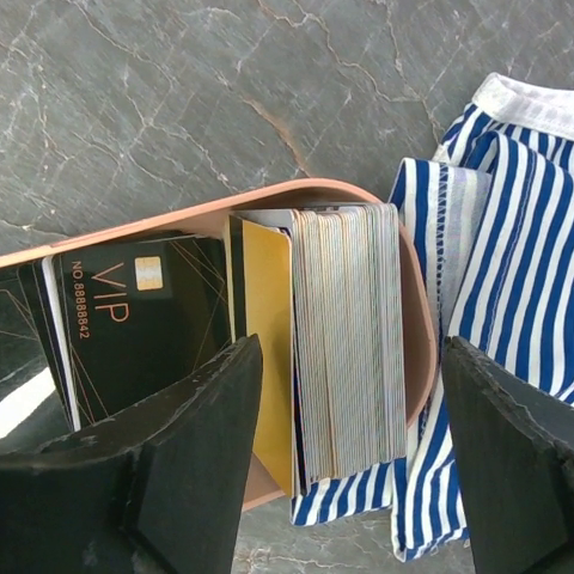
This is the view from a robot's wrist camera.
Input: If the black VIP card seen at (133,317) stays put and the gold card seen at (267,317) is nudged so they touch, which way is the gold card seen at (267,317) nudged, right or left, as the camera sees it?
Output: left
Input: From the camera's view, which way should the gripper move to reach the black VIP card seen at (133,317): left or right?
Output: left
